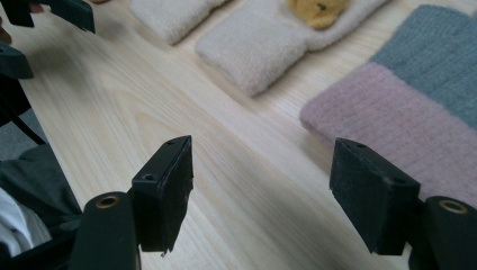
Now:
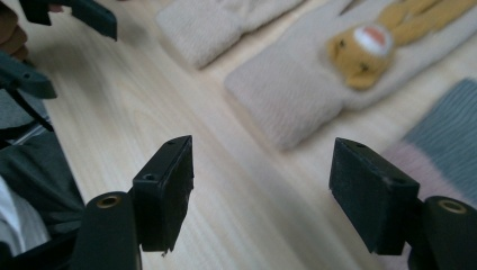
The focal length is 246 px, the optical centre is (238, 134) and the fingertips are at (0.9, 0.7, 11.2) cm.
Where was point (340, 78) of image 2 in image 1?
[301, 23]
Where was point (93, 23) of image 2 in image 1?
[71, 17]
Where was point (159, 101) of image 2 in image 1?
[136, 78]
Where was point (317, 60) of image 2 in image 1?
[279, 12]
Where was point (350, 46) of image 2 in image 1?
out of view
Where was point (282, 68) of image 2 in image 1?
[247, 23]
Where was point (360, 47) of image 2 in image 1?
out of view
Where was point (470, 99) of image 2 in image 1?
[427, 19]
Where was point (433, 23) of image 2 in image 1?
out of view
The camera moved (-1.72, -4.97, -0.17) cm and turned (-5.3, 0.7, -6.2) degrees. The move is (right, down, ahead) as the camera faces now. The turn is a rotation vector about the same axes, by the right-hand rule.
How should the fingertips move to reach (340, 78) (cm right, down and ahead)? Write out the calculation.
Match in image 1: (301, 23)
Lens distortion: small
With the camera's turn undone = (301, 23) rotated by (5.3, -0.7, 6.2) degrees = (314, 3)
Shift in y = 3 − 78 = -75 px
Pixels from centre = 3 − 134 = -131 px
Depth = (focal length × move down − pixels from centre × move ahead) ÷ shift = (246 × (-4.97) − (-131) × (-0.17)) ÷ (-75) = (-1222.62 − 22.27) ÷ (-75) = -1244.89 ÷ (-75) = 16.6 cm
Right of the camera = (x − centre x) × depth ÷ focal length = (340 − 238) × 16.6 ÷ 246 = 6.9 cm
Down from the camera = (y − centre y) × depth ÷ focal length = (78 − 134) × 16.6 ÷ 246 = -3.8 cm
Offset = (right, down, depth) − fingertips = (6.9, -3.8, 16.6) − (0.9, 0.7, 11.2) = (6.0, -4.5, 5.4) cm
Is that point where the fingertips would close? no
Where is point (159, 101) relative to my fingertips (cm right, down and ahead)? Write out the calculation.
Match in image 1: (136, 78)
Lens distortion: small
With the camera's turn undone = (136, 78) rotated by (5.3, -0.7, 6.2) degrees = (138, 42)
Shift in y = 42 − 101 = -59 px
Pixels from centre = 42 − 134 = -92 px
Depth = (focal length × move down − pixels from centre × move ahead) ÷ shift = (246 × (-4.97) − (-92) × (-0.17)) ÷ (-59) = (-1222.62 − 15.64) ÷ (-59) = -1238.26 ÷ (-59) = 21.0 cm
Right of the camera = (x − centre x) × depth ÷ focal length = (159 − 238) × 21.0 ÷ 246 = -6.7 cm
Down from the camera = (y − centre y) × depth ÷ focal length = (101 − 134) × 21.0 ÷ 246 = -2.8 cm
Offset = (right, down, depth) − fingertips = (-6.7, -2.8, 21.0) − (0.9, 0.7, 11.2) = (-7.6, -3.5, 9.8) cm
Is that point where the fingertips would close? no
